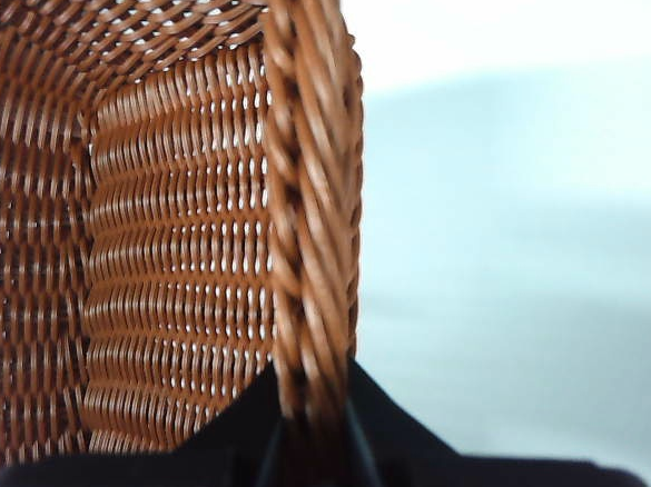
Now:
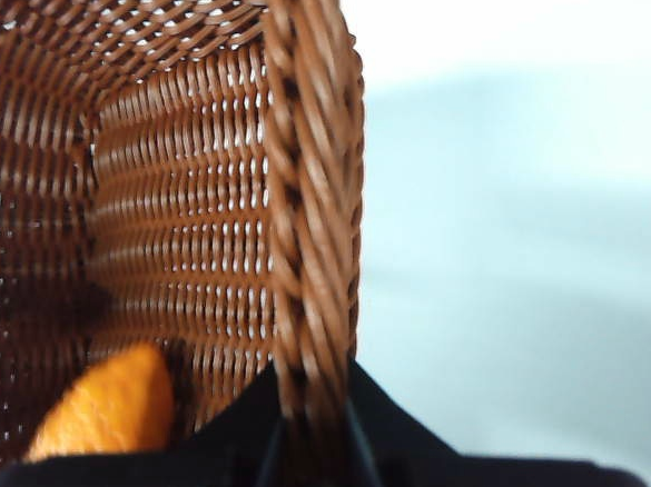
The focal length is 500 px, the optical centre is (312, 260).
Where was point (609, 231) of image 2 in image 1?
[515, 269]
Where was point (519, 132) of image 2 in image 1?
[435, 181]
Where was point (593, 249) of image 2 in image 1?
[502, 286]
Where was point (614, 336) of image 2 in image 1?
[524, 366]
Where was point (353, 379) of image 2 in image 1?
on the gripper
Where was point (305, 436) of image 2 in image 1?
on the gripper
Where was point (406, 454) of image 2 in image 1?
on the gripper
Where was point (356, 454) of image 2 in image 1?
on the gripper
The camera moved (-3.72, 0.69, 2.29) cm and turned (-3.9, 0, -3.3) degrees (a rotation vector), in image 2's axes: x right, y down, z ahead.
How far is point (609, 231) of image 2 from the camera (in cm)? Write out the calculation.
Match in image 1: (515, 269)
Lens distortion: small
With the camera's turn undone = (515, 269) rotated by (3.9, 0, 3.3) degrees = (515, 247)
Disparity in x = 515 - 609 = -94 px
Pixels from centre = 515 - 312 = 203 px
Depth = (focal length × move right - pixels from centre × move ahead) / disparity = (500 × (-3.72) - 203 × 2.29) / (-94) = (-1860 - 464.87) / (-94) = -2324.87 / (-94) = 24.7 cm
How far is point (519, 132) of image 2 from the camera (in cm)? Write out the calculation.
Match in image 1: (435, 181)
Lens distortion: small
With the camera's turn undone = (435, 181) rotated by (3.9, 0, 3.3) degrees = (442, 153)
Disparity in x = 442 - 519 = -77 px
Pixels from centre = 442 - 312 = 130 px
Depth = (focal length × move right - pixels from centre × move ahead) / disparity = (500 × (-3.72) - 130 × 2.29) / (-77) = (-1860 - 297.7) / (-77) = -2157.7 / (-77) = 28.0 cm
